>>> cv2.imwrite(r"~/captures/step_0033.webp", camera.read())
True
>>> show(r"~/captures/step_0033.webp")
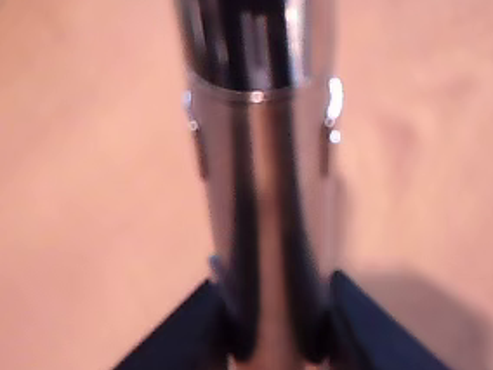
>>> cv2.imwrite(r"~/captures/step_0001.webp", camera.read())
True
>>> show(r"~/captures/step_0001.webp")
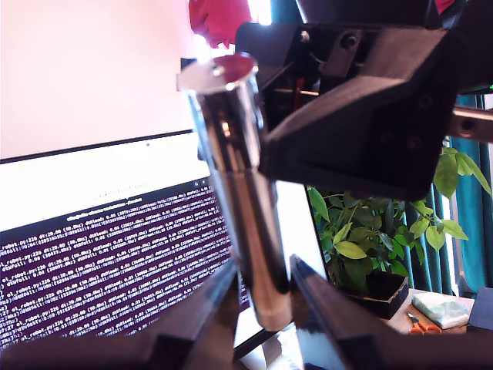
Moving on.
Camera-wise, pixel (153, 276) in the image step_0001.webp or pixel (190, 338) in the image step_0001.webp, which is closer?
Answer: pixel (190, 338) in the image step_0001.webp
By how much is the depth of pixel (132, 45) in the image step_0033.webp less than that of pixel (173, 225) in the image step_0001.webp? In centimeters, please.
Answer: 15.9
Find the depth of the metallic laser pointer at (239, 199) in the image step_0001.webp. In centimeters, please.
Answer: 9.0
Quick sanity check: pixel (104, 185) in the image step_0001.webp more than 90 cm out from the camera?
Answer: no
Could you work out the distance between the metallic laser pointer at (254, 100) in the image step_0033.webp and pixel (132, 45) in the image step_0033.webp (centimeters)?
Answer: 22.2
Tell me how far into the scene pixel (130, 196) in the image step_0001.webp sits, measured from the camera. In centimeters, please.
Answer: 42.3
